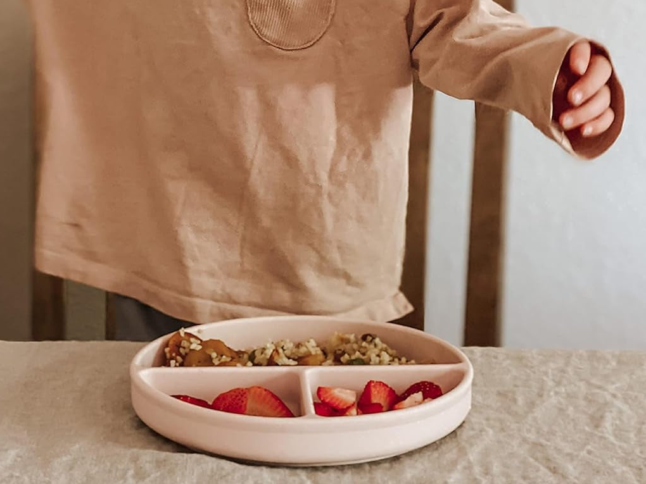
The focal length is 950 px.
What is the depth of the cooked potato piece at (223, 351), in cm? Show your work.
Opposite edges: (200, 352), (241, 352)
Real size ≈ 2.8 cm
Size in pixels = 241 - 200 = 41 px
Distance from the camera = focal length × real size / size in pixels = 950 × 2.8 / 41 = 64.9 cm
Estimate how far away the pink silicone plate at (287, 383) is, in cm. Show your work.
Opposite edges: (130, 389), (472, 389)
Real size ≈ 20.3 cm
Size in pixels = 472 - 130 = 342 px
Distance from the camera = focal length × real size / size in pixels = 950 × 20.3 / 342 = 56.4 cm
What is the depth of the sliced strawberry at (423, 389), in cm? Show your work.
Opposite edges: (401, 393), (442, 394)
Real size ≈ 2.5 cm
Size in pixels = √((442 - 401)² + (394 - 393)²) = 41 px
Distance from the camera = focal length × real size / size in pixels = 950 × 2.5 / 41 = 57.9 cm
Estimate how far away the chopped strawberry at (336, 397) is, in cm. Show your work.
Opposite edges: (316, 396), (356, 402)
Real size ≈ 2.4 cm
Size in pixels = √((356 - 316)² + (402 - 396)²) = 40 px
Distance from the camera = focal length × real size / size in pixels = 950 × 2.4 / 40 = 57.0 cm
